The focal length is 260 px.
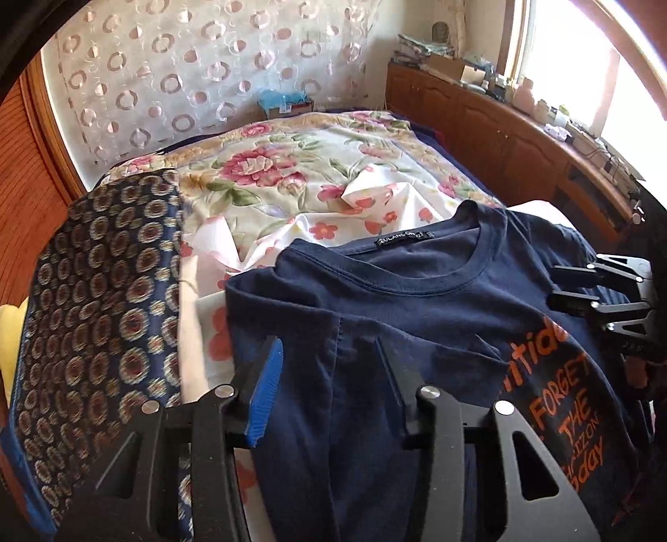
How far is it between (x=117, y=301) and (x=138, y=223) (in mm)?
49

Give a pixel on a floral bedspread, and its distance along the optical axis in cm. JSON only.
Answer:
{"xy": [292, 167], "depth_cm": 76.0}

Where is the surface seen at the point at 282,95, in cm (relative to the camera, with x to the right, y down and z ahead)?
(-28.3, -119.0, 132.4)

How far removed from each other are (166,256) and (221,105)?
172.2 centimetres

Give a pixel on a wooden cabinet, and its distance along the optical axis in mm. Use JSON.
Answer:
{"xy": [500, 138], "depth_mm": 958}

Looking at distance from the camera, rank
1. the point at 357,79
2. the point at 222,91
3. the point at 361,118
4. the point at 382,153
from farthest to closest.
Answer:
the point at 357,79
the point at 222,91
the point at 361,118
the point at 382,153

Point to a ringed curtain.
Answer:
[188, 63]

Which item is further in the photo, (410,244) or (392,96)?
(392,96)

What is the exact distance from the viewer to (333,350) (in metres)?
0.161

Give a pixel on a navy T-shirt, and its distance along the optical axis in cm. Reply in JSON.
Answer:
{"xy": [417, 317], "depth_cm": 17.7}

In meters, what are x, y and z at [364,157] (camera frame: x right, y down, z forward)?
(0.130, -0.427, 0.812)

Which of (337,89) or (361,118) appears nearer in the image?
(361,118)

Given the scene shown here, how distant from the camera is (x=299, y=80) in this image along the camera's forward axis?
52.51 inches

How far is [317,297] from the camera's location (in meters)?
0.183

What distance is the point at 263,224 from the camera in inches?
23.68

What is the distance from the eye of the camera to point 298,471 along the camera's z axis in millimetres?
116

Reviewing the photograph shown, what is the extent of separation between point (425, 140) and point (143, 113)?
165.7cm

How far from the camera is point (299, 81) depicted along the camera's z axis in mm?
1342

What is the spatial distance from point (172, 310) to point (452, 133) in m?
1.698

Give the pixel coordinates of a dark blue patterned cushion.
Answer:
(104, 292)

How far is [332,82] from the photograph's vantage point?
4.599 ft

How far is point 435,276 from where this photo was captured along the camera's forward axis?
203 mm
